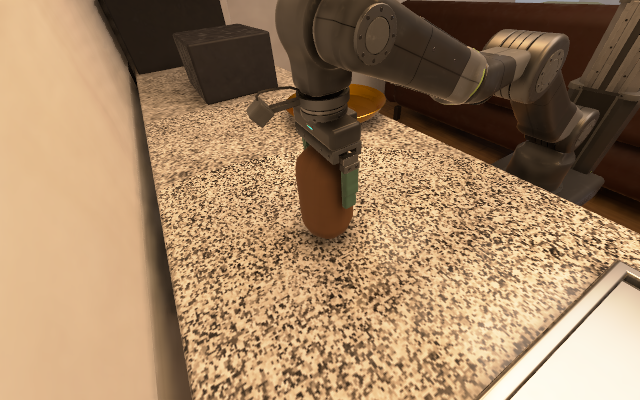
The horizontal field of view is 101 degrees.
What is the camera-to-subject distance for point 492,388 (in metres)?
0.286

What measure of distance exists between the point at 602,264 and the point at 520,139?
6.117 feet

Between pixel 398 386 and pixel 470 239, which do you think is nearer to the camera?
pixel 398 386

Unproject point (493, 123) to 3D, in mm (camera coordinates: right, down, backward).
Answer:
(1323, -583, -2013)

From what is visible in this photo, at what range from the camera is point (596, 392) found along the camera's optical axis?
0.282 metres

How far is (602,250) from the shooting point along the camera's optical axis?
1.409 feet

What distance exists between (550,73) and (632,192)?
5.907 feet

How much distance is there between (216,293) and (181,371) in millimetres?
216

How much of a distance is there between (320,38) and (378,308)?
1.138ft

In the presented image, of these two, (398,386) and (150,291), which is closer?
(398,386)

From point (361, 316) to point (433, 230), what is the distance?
0.217m

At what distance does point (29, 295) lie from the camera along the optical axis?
0.195 meters

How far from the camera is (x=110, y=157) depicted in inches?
20.80

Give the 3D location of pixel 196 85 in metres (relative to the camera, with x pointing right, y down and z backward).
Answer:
(-0.531, -0.492, -1.135)

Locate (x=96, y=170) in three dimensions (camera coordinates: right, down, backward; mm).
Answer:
(-362, -48, -427)

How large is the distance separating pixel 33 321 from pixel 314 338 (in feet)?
0.913

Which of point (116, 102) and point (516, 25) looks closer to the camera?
point (116, 102)

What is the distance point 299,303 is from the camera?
39.7 cm

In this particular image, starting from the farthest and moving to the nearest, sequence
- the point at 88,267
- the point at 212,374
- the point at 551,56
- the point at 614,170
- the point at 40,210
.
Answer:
the point at 614,170 > the point at 551,56 > the point at 212,374 > the point at 88,267 > the point at 40,210

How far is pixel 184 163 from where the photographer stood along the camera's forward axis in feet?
2.421

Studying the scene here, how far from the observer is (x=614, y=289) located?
0.366 m

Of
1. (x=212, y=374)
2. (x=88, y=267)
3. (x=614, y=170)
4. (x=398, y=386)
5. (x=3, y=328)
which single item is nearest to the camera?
(x=3, y=328)

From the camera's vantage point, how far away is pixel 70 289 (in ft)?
0.795
